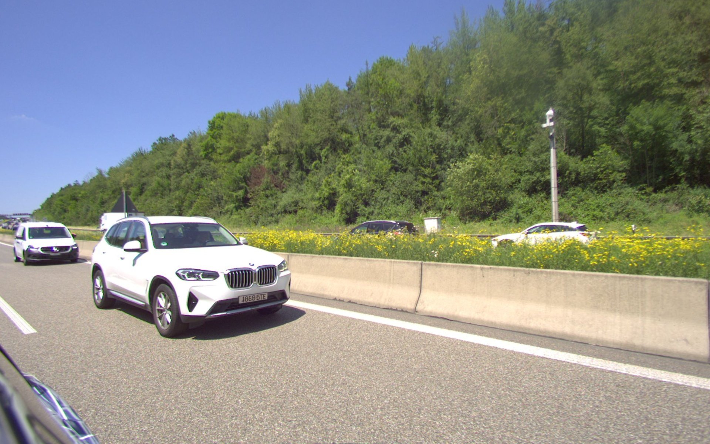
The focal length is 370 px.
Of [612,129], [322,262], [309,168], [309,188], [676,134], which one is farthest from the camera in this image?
[309,168]

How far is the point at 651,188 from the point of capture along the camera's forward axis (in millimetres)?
26680

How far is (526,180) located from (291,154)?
135ft

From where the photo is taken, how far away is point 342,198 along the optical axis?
138 ft

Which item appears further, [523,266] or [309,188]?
[309,188]

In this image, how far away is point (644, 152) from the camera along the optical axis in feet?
91.6

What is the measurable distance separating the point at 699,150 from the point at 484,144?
16.9 meters

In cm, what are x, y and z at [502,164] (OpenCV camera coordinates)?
(1426, -507, 3437)

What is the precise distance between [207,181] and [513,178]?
6092 cm

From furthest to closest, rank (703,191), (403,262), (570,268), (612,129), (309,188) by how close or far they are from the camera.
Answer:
(309,188) → (612,129) → (703,191) → (403,262) → (570,268)

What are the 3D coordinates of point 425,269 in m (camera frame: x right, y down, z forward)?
(1.25, 0.79, 6.12)

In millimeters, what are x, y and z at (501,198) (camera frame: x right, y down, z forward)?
(12926, -1884, 31414)

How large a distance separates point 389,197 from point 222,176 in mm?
41383

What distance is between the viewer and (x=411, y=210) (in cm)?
3890

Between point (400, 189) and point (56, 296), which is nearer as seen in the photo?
point (56, 296)

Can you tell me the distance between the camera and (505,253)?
5.72 metres

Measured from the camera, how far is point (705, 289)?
392cm

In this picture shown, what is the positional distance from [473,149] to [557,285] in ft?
113

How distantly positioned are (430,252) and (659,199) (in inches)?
1142

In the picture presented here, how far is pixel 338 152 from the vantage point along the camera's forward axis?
61158mm

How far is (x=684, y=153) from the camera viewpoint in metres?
26.0

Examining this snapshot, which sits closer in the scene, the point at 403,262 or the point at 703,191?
the point at 403,262

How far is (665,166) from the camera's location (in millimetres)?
27428
